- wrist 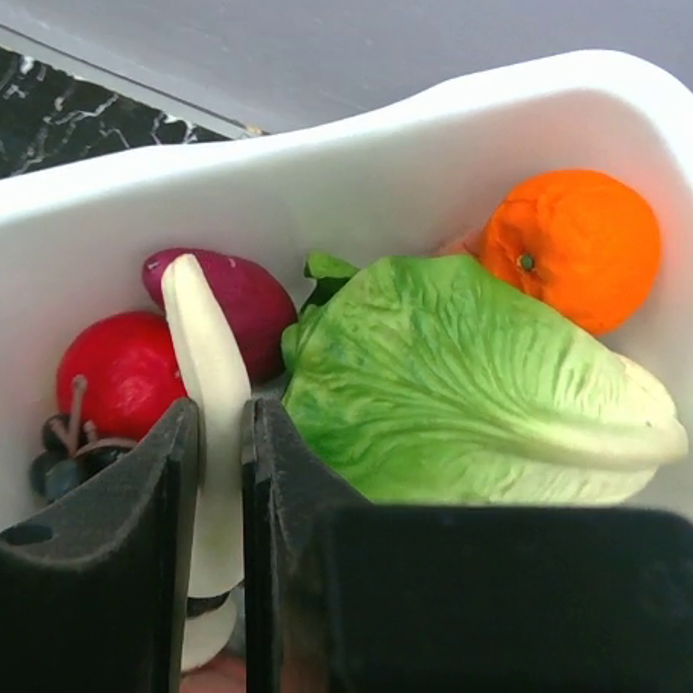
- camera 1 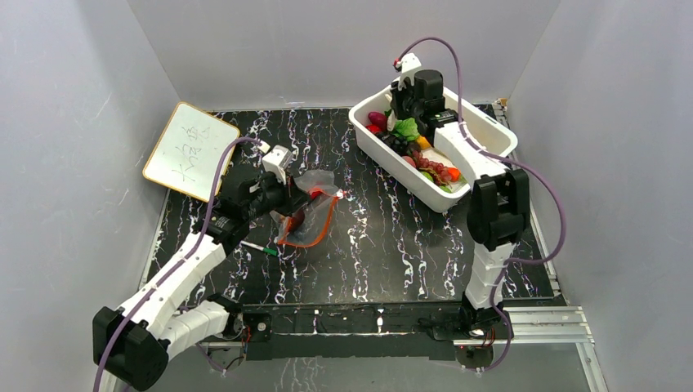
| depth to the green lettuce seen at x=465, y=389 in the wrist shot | 0.254 m |
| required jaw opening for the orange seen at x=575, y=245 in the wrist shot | 0.069 m |
